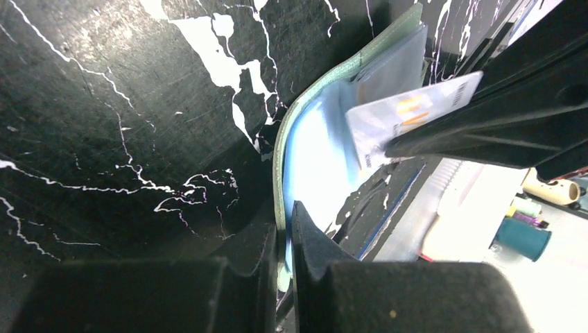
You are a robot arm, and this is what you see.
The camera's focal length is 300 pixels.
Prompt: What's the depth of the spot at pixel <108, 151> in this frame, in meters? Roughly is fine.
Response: 0.08 meters

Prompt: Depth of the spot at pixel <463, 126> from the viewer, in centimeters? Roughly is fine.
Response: 14 centimeters

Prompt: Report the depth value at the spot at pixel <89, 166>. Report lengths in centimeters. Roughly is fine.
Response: 8 centimeters

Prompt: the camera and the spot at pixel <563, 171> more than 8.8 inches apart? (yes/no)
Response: No

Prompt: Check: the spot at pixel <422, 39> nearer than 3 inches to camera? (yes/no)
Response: No

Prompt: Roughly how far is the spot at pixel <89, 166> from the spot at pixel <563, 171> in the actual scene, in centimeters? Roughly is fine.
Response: 20 centimeters

